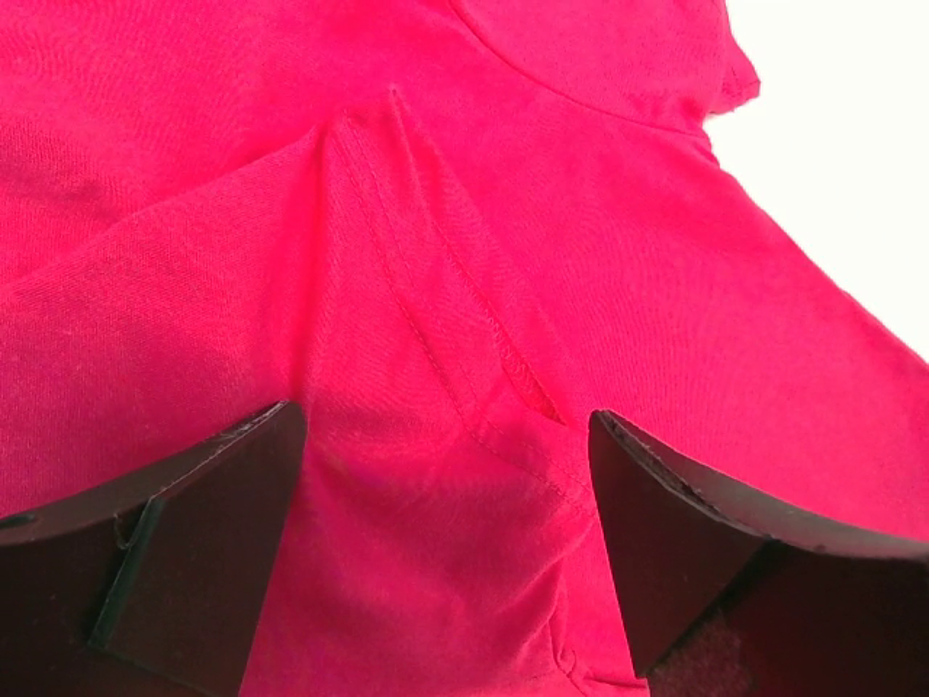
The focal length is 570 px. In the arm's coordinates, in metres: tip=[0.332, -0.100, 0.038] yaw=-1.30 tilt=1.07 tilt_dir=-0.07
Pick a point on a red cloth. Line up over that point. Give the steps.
Red cloth: pixel (453, 225)
Where the gripper would land: (410, 418)
Error right in the image ≈ 0.010 m
Error up in the image ≈ 0.056 m
Image right, in the arm's axes = (cos(yaw), sin(yaw)) = (cos(-1.30), sin(-1.30)) = (0.267, -0.964)
Image up, in the arm's axes = (-sin(yaw), cos(yaw)) = (0.964, 0.267)
Move = error right × image right + error up × image up = 0.010 × (0.267, -0.964) + 0.056 × (0.964, 0.267) = (0.057, 0.005) m
Target = tip + move = (0.332, -0.100) + (0.057, 0.005) = (0.389, -0.095) m
Distance to move = √(0.057² + 0.005²) = 0.057 m
Lined up before the move (within 0.02 m)? 0.057 ≥ 0.02, so no
